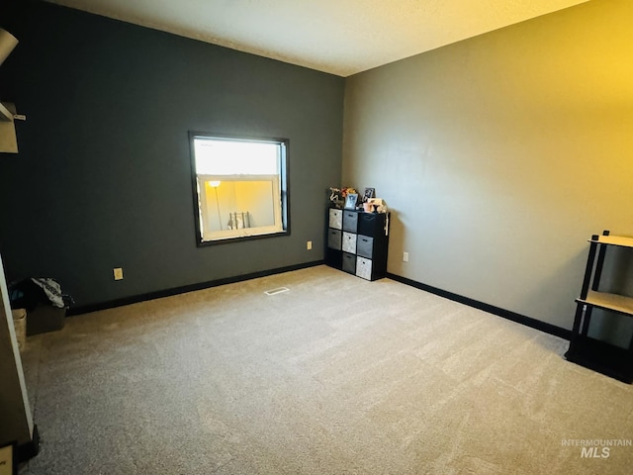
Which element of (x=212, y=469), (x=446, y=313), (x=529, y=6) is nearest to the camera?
(x=212, y=469)

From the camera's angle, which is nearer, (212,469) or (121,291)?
(212,469)

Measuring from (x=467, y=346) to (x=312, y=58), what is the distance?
3.39 meters

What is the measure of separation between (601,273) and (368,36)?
9.29 feet

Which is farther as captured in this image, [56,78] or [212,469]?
[56,78]

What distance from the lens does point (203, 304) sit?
3.09 meters

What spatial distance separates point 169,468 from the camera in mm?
1361

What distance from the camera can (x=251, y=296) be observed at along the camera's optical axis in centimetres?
331

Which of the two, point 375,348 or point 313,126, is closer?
point 375,348

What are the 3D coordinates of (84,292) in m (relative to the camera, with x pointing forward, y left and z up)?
(2.80, 2.16, -0.51)

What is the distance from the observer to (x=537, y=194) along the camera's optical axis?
2.58 metres

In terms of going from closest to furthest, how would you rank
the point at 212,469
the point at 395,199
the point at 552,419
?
the point at 212,469
the point at 552,419
the point at 395,199

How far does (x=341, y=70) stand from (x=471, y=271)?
9.63 ft

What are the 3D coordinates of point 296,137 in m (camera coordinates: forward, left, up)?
(3.89, 0.26, 1.30)

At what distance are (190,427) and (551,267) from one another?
294cm

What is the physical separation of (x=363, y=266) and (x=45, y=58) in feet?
11.9

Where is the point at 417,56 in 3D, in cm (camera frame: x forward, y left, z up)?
(328, -110, 197)

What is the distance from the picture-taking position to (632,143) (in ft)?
6.95

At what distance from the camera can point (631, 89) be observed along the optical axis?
2094 millimetres

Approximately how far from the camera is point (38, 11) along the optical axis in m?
2.34

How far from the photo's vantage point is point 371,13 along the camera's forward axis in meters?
2.43

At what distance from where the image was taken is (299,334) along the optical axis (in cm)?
253

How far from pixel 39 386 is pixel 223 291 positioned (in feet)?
5.68
